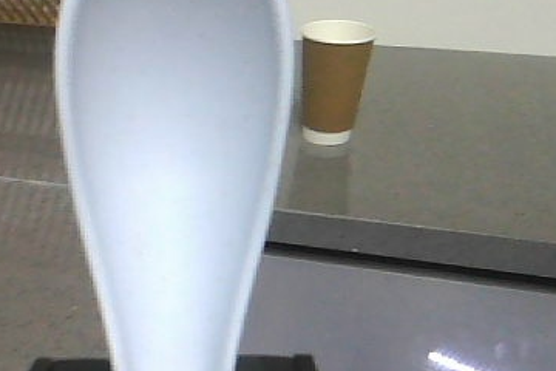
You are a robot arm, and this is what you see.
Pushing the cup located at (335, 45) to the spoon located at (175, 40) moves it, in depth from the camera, closer
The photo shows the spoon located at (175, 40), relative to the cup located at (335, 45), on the left.
